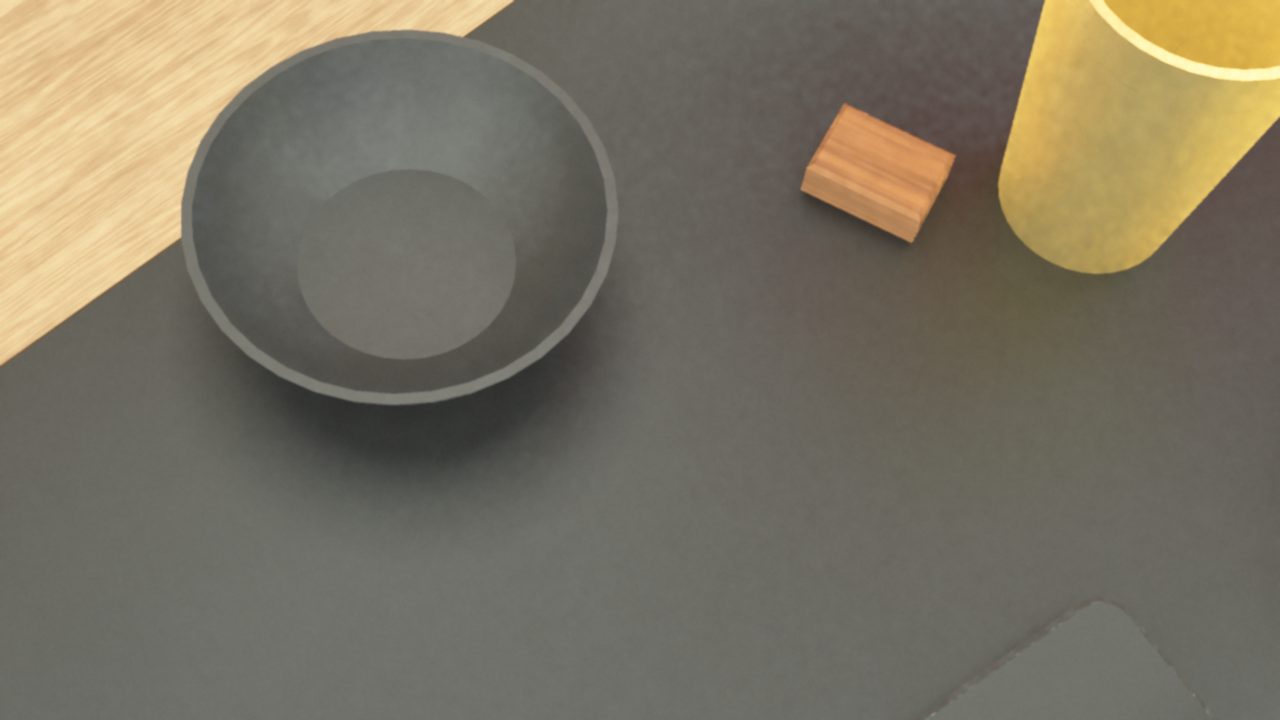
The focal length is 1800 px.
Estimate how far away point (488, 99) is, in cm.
51.7
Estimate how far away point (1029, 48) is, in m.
0.564
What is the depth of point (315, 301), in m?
0.505
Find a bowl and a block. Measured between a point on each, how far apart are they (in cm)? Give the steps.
Bowl: at (399, 217), depth: about 51.8 cm
Block: at (877, 172), depth: about 52.2 cm
Gap in the image plane: about 13.9 cm
Depth gap = 52.2 - 51.8 = 0.4 cm
Total distance = sqrt(gap in the image plane^2 + depth gap^2) = sqrt(13.9^2 + 0.4^2) = 13.9 cm
